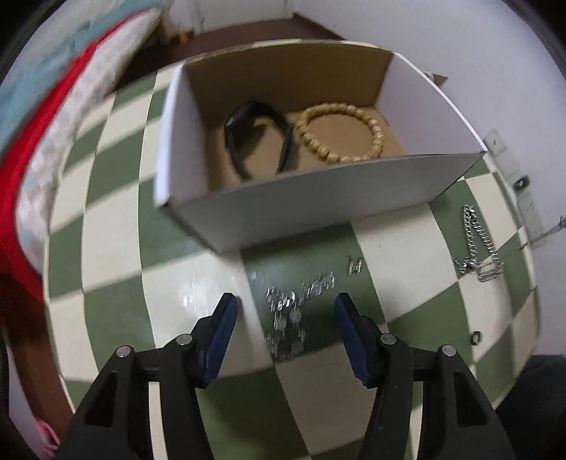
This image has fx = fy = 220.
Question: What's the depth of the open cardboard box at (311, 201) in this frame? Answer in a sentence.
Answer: The camera is 10.3 cm from the open cardboard box at (311, 201).

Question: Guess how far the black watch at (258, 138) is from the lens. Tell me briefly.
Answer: About 16.6 cm from the camera.

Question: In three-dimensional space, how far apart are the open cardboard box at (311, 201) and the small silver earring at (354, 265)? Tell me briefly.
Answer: 6.0 cm

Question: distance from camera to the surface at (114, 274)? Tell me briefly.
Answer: Looks like 13.2 cm.

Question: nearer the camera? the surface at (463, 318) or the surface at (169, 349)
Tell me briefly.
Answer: Closer: the surface at (169, 349)

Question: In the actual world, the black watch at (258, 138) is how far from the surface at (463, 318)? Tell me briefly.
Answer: About 22.9 cm.

